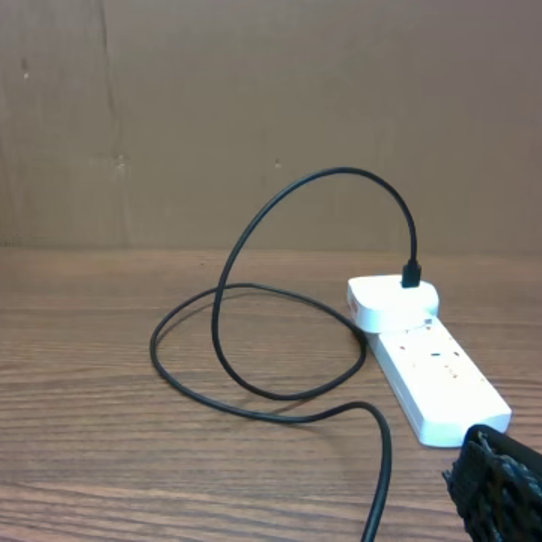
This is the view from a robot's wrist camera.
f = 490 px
Q: Is the socket at (x=431, y=362) beyond where the jaws end up after a 40 cm advance along their pointing direction?
A: No
Q: is the socket at (x=431, y=362) left of the jaws
A: No
